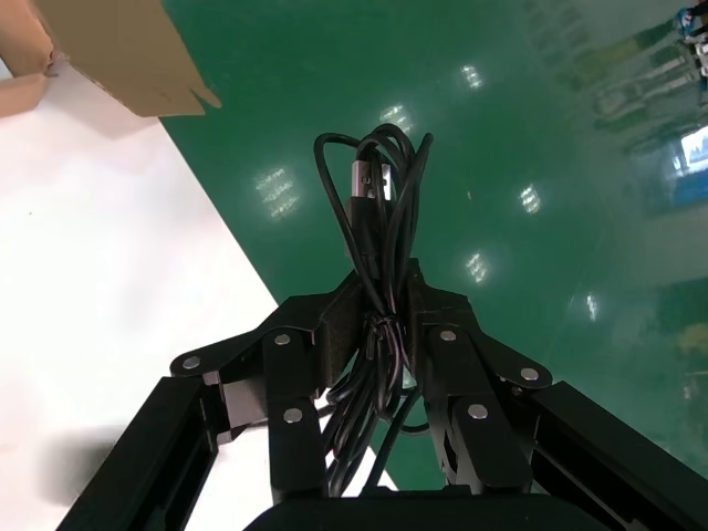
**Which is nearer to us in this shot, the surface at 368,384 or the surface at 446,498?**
The surface at 446,498 sits closer.

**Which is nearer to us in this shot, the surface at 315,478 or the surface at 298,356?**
The surface at 315,478 sits closer.

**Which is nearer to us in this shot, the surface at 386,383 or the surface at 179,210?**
The surface at 386,383 sits closer.

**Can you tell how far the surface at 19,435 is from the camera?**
About 29.5 centimetres.

